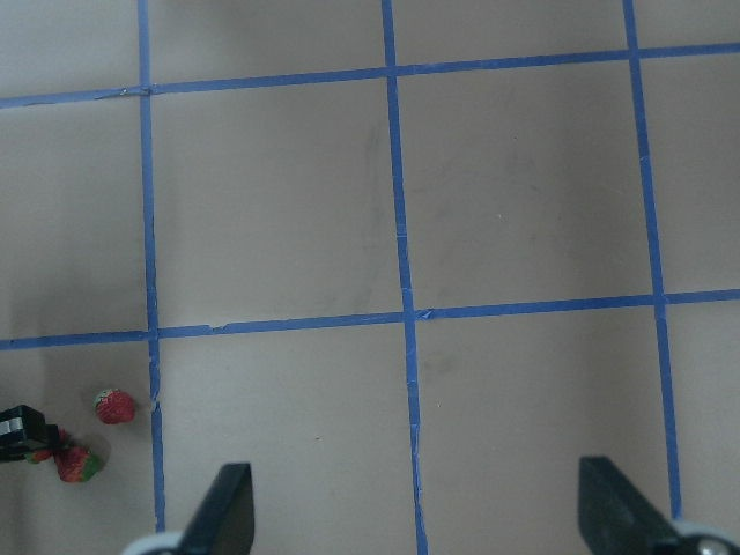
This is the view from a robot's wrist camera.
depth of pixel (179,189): 518 millimetres.
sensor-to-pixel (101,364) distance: 509 millimetres.
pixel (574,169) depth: 513 millimetres.
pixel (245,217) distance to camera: 515 millimetres.
